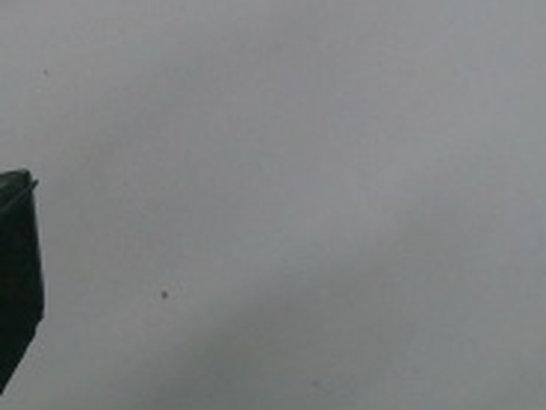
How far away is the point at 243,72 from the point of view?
0.570 ft

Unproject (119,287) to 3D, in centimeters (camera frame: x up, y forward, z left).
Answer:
(-1.9, 14.9, 3.6)

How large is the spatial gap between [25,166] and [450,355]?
11.3 centimetres

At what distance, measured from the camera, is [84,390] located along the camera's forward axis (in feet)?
0.458

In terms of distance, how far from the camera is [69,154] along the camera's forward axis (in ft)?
0.544

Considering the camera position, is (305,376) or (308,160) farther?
(308,160)

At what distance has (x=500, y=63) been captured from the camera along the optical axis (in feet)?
0.555

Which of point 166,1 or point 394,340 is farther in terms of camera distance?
point 166,1

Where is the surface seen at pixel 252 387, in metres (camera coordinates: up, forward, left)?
(-0.038, 0.138, 0.005)

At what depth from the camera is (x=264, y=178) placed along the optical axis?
15.9cm

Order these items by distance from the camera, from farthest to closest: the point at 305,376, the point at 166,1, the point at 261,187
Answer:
the point at 166,1 > the point at 261,187 > the point at 305,376

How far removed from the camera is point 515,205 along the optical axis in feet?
0.497

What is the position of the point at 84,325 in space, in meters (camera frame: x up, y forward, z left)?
(-0.027, 0.146, 0.043)

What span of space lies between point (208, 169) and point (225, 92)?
24 millimetres

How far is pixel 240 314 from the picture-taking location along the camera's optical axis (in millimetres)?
145

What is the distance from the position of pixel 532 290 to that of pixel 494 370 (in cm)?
2.0

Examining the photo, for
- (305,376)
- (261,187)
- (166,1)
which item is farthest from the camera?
(166,1)

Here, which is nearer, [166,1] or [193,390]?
[193,390]

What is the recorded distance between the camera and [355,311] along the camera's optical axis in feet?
0.470

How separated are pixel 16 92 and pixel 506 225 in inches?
5.25

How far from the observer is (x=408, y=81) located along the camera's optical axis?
0.169m

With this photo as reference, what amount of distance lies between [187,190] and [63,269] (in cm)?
3.5

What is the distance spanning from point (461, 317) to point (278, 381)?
42 millimetres
